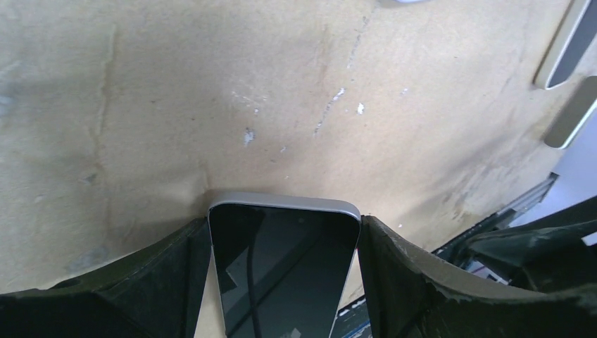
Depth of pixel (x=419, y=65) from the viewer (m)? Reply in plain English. From where the picture was taken, pixel (x=419, y=65) is about 0.185 metres away.
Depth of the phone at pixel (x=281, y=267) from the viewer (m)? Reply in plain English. From where the picture was taken, the phone at pixel (x=281, y=267) is about 0.160 metres away.
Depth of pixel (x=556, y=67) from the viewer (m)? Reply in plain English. From where the picture was taken, pixel (x=556, y=67) is about 0.289 metres away.
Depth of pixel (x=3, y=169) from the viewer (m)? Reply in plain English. From where the picture was taken, pixel (x=3, y=169) is about 0.092 metres away.
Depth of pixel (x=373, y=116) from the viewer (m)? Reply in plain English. From where the picture was taken, pixel (x=373, y=116) is about 0.185 metres away.
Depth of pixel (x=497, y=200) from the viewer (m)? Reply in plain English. From where the picture was taken, pixel (x=497, y=200) is about 0.479 metres away.
